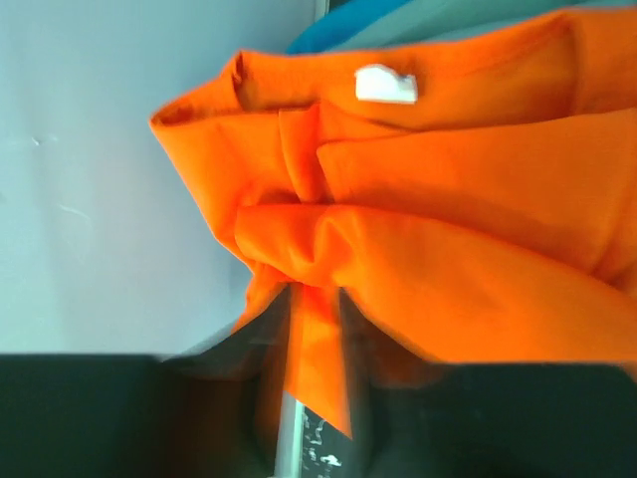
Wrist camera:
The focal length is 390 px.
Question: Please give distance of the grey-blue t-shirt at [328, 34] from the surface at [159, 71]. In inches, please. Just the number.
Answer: 4.0

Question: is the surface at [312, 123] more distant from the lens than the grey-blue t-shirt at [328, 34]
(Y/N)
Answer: N

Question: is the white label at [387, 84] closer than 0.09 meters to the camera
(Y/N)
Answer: N

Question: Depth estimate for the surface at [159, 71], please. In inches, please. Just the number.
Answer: 8.9

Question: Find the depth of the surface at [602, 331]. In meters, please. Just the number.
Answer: 0.130

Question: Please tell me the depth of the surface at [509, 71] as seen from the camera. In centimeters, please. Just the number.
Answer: 14.3

